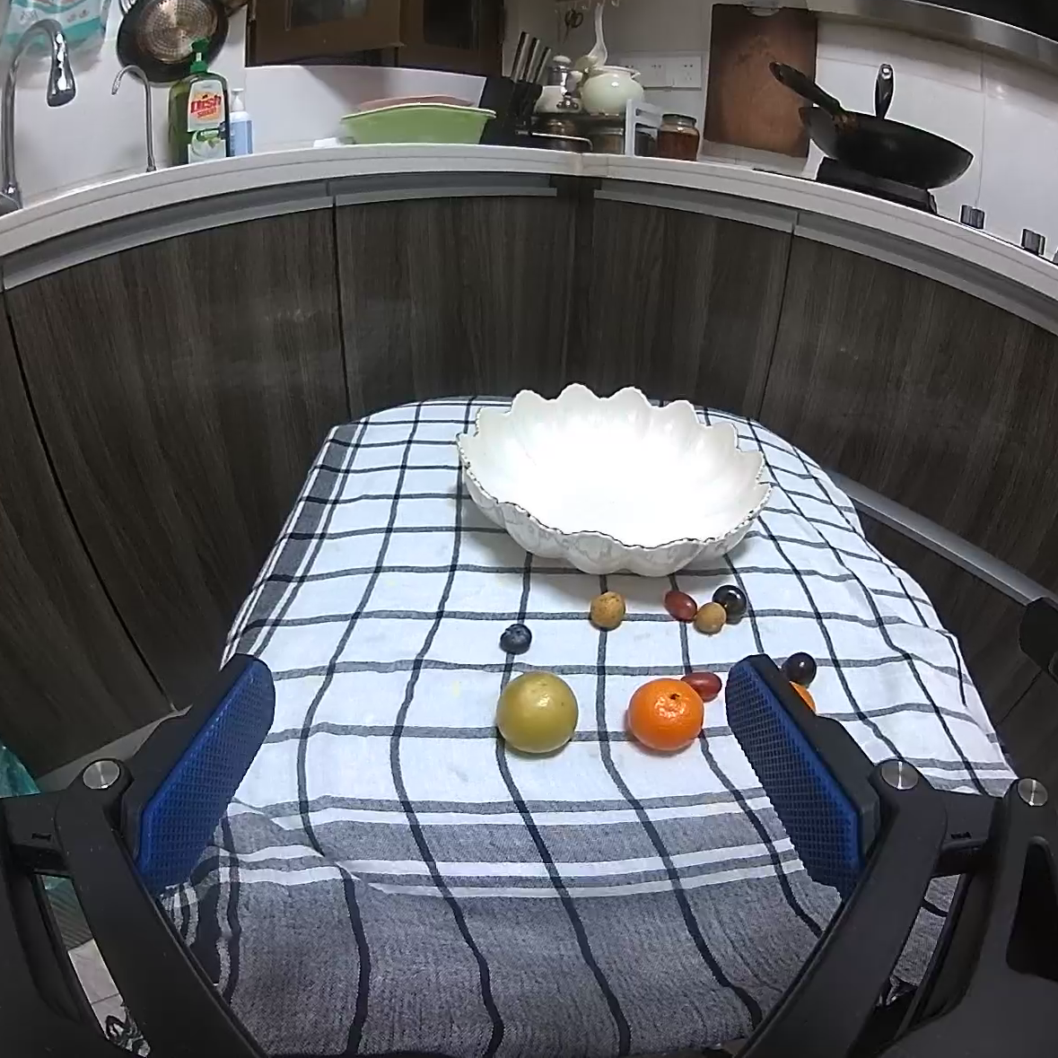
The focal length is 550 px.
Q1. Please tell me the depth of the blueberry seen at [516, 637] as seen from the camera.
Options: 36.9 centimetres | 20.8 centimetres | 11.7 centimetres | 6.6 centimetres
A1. 36.9 centimetres

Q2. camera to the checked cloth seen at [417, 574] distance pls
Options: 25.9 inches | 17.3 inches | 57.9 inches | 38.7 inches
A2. 17.3 inches

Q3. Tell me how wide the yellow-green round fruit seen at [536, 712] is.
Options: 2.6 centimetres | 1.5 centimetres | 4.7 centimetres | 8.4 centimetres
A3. 4.7 centimetres

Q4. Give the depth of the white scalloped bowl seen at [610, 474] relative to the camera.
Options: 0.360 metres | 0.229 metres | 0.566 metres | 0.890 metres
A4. 0.566 metres

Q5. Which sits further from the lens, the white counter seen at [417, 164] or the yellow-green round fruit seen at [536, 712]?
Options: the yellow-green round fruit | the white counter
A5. the white counter

